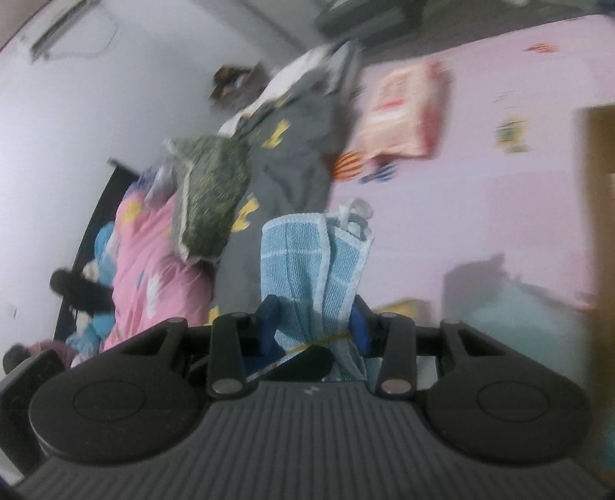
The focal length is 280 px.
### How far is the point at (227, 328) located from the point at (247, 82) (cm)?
271.5 centimeters.

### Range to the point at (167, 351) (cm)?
6.6 centimeters.

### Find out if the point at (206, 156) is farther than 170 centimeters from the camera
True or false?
False.

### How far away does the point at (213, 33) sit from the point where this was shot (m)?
2.016 meters.

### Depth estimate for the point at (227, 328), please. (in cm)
8.5 centimeters.

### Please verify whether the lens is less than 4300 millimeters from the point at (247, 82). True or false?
True.

